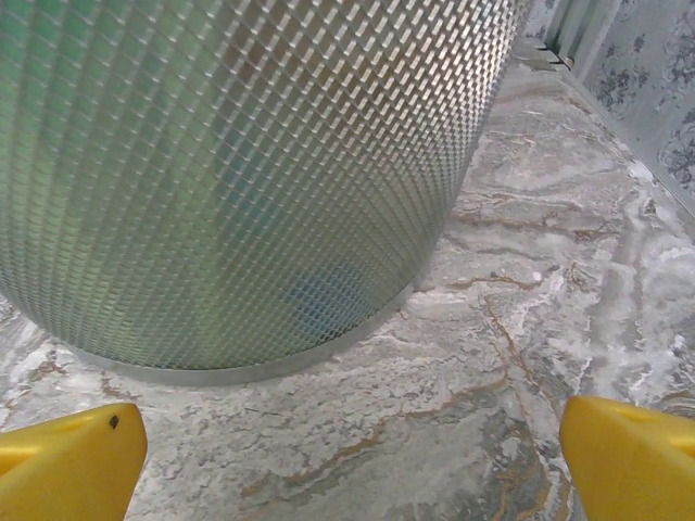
Q: From this vantage point, how far off is the spot at pixel (116, 411)?
A: 8.5 cm
Q: how far the spot at pixel (169, 186) from the spot at pixel (358, 389)
A: 10.9 cm
Q: How far is the spot at pixel (155, 227) from me, looking through this camera?
A: 9.3 cm
Q: Need the farther of the spot at pixel (358, 389) and the spot at pixel (169, 186) from the camera.
A: the spot at pixel (358, 389)
